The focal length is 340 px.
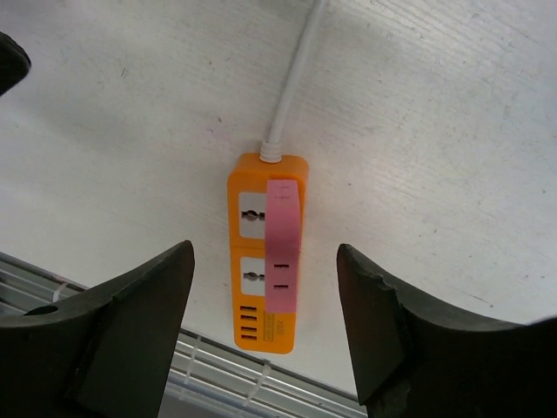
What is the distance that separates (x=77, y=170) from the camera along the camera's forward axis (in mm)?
257

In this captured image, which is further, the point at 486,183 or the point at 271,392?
the point at 271,392

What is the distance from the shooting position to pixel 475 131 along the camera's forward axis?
206 millimetres

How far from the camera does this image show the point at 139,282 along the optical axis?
0.317ft

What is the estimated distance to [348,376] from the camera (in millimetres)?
328

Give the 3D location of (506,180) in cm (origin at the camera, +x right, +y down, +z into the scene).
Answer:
(14.7, -2.2, 21.7)

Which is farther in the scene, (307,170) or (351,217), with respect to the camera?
(351,217)

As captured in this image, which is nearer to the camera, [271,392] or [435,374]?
[435,374]

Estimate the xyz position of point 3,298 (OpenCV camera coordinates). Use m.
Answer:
(-0.283, 0.086, 0.346)

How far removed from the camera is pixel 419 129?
210 millimetres

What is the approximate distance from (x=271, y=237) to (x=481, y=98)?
0.150 meters

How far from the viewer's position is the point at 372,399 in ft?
0.311

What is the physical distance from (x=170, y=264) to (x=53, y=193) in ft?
0.695

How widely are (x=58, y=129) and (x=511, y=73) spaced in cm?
29.3

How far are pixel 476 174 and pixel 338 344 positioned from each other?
0.185 m

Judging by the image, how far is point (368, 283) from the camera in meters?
0.099

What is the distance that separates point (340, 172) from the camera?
23.0 cm
